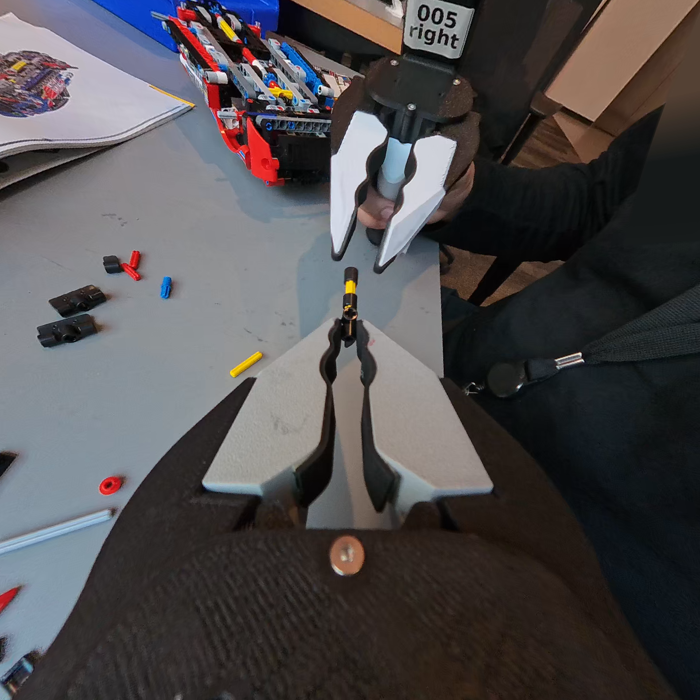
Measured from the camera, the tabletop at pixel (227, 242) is 24.3 centimeters away.
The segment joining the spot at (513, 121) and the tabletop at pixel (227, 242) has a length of 138.2 centimeters.
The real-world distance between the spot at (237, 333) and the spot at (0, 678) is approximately 16.7 centimeters.
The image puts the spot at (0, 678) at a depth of 10.2 centimeters.
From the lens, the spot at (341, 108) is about 18.8 centimeters away.
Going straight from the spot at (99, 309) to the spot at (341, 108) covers 19.8 centimeters.
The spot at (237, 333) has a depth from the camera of 20.3 centimeters.
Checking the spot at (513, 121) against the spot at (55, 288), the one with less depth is the spot at (55, 288).
